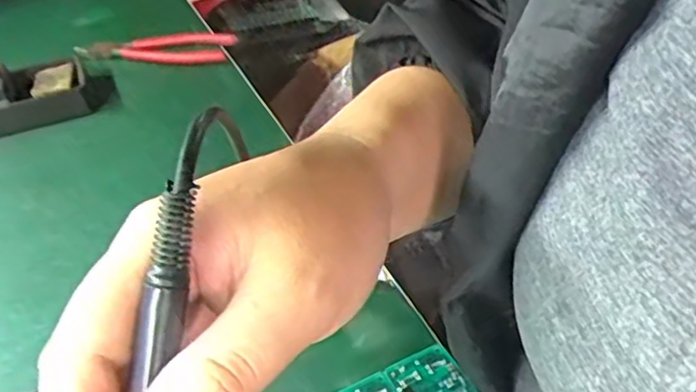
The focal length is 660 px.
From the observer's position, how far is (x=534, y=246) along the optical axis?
0.24 metres

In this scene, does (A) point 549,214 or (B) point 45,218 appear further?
(B) point 45,218

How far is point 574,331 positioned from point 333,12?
2418 mm

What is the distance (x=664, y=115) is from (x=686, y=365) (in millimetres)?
67

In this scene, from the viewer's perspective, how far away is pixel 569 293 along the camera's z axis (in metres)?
0.22

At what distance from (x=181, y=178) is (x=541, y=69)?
12.2 centimetres

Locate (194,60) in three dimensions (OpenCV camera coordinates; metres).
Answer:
(-0.137, -0.121, 0.589)

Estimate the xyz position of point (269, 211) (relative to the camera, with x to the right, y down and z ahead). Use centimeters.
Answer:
(-2.3, 0.5, 19.7)

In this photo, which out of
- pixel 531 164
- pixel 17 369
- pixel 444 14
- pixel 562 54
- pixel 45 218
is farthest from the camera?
pixel 45 218

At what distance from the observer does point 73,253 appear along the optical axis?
0.43 meters

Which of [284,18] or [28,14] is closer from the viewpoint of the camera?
[28,14]

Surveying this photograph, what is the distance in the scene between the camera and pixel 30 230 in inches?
17.47

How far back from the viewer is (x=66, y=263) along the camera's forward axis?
0.42 metres

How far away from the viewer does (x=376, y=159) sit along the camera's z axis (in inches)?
9.44

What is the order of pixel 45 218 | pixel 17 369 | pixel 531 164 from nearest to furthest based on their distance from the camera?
pixel 531 164, pixel 17 369, pixel 45 218

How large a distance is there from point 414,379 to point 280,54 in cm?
84.7

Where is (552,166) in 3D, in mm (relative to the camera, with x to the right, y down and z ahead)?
(73, -11, 236)

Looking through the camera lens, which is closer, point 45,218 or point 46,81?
point 45,218

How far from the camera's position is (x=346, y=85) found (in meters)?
0.77

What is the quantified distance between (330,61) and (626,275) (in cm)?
75.5

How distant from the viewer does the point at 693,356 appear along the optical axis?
172 millimetres

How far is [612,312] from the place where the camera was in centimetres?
19.7

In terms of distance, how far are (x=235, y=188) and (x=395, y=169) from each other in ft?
0.23
